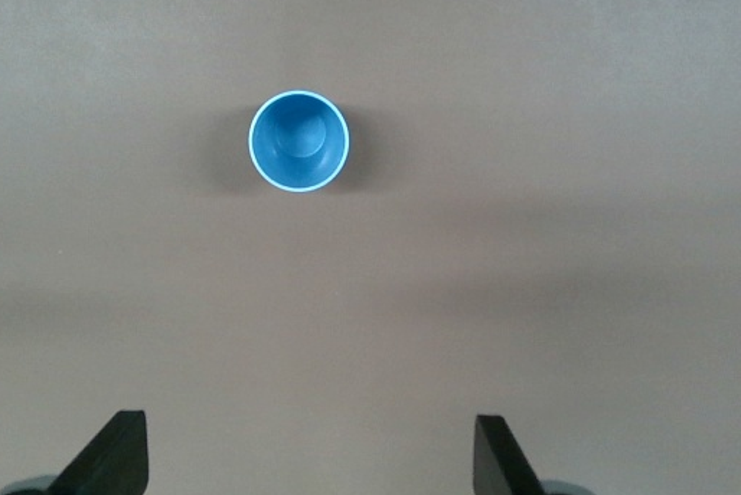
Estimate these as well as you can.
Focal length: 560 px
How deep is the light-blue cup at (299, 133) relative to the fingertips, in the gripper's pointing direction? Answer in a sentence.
Only counting the approach direction, the light-blue cup at (299, 133) is forward of the fingertip plane by 388 millimeters.
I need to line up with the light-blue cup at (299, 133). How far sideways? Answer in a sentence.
The off-center distance of the light-blue cup at (299, 133) from the gripper centerline is 37 millimeters left.
